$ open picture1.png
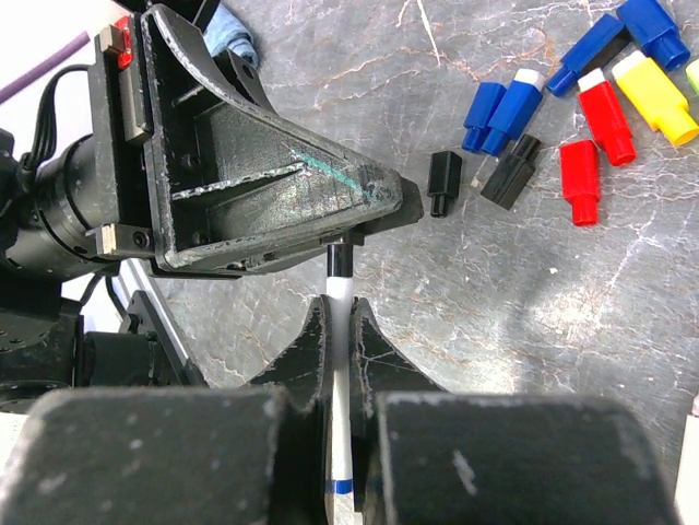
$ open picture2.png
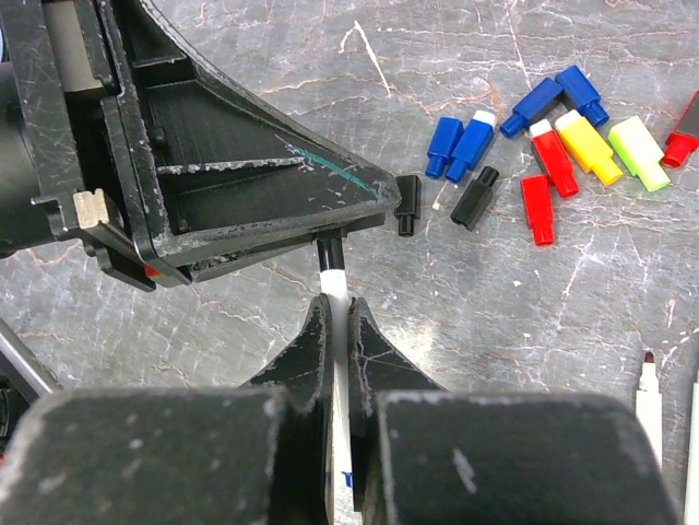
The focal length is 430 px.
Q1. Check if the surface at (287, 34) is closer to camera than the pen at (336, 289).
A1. No.

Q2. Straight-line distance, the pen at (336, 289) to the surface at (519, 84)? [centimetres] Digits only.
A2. 17

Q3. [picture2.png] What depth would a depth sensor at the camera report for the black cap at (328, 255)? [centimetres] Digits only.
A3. 15

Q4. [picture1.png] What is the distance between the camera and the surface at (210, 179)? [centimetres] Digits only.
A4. 16

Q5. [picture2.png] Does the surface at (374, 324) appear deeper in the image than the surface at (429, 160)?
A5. No.

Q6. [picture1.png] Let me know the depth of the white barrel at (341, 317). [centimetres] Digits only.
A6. 13

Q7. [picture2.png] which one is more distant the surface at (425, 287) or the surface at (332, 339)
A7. surface at (425, 287)

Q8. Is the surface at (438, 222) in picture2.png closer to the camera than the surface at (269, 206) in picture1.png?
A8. No.

